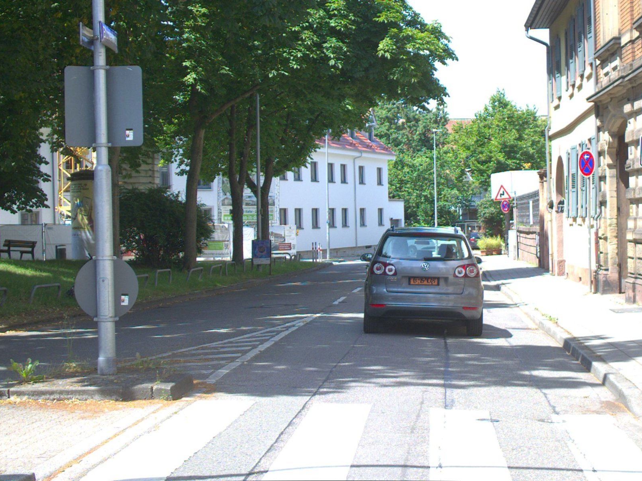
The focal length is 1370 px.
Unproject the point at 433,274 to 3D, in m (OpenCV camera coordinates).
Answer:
(1.56, 0.47, 19.08)

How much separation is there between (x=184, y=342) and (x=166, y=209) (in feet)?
89.4

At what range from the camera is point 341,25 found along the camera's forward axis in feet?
139

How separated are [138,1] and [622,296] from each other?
1307 centimetres

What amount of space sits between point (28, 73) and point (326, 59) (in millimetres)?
15727

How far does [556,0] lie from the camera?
3753cm

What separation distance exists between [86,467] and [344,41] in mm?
34045

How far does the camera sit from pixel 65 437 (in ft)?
33.3

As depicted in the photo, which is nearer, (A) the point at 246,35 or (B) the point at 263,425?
(B) the point at 263,425

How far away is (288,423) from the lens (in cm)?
1093

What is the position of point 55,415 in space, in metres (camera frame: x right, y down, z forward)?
(-2.20, 1.44, 11.39)

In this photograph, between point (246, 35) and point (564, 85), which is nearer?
point (246, 35)

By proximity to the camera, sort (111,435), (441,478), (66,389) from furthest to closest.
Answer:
(66,389)
(111,435)
(441,478)

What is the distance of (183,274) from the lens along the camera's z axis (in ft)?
138

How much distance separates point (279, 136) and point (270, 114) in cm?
761

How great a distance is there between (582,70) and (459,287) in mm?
20805

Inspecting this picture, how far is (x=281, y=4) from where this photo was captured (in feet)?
110

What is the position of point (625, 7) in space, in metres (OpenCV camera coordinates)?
(6.17, -4.69, 27.82)

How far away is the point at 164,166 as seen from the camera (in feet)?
214

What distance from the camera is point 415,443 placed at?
1011 cm

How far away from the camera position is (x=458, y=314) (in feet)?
62.4

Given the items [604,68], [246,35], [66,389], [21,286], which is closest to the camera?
[66,389]

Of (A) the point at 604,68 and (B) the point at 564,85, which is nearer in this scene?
(A) the point at 604,68
